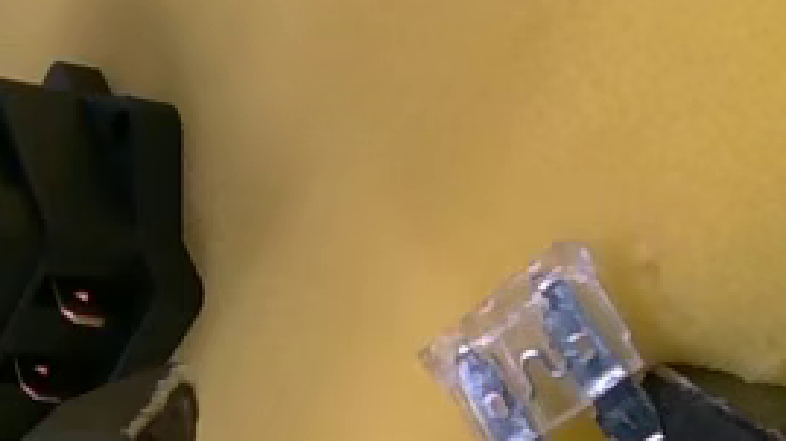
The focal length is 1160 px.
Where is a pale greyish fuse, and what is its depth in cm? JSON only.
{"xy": [547, 375], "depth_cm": 9.9}
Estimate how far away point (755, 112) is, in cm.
9.2
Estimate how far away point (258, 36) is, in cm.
14.5
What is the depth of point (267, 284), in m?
0.14
